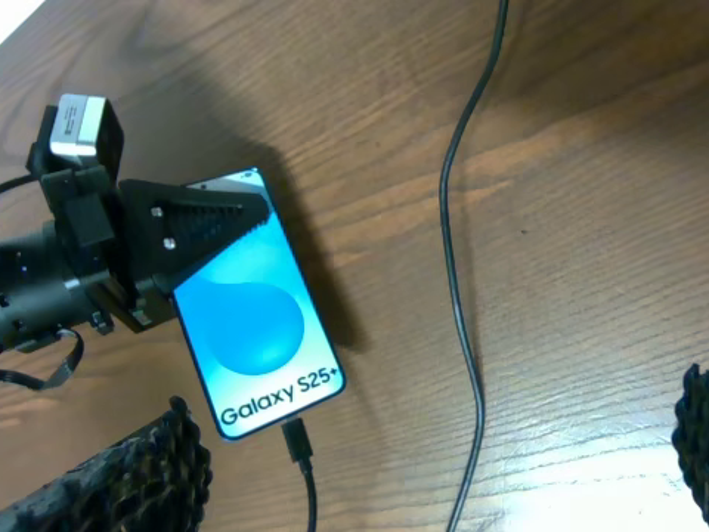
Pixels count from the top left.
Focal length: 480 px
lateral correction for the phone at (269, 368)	left
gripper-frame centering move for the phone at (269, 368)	left 91 millimeters, down 101 millimeters
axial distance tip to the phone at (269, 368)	157 millimeters
